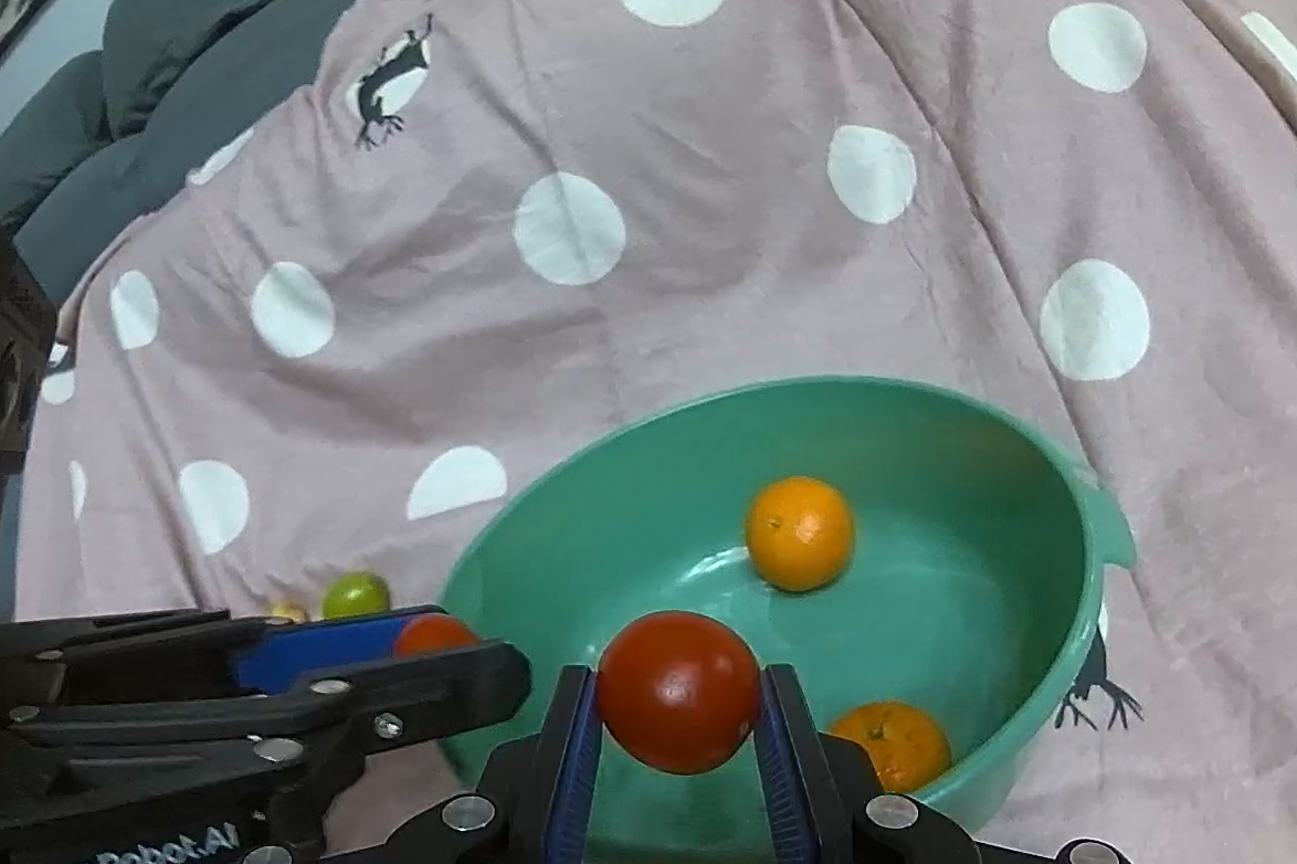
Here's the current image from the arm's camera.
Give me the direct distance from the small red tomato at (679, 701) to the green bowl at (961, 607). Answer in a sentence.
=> The segment joining the small red tomato at (679, 701) and the green bowl at (961, 607) has a length of 17.2 cm.
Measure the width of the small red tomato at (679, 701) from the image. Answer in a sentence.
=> The true width of the small red tomato at (679, 701) is 2.7 cm.
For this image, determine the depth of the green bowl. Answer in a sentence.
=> Along the camera's viewing axis, the green bowl is 23.9 cm out.
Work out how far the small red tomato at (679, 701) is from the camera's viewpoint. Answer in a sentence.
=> Along the camera's viewing axis, the small red tomato at (679, 701) is 10.5 cm out.
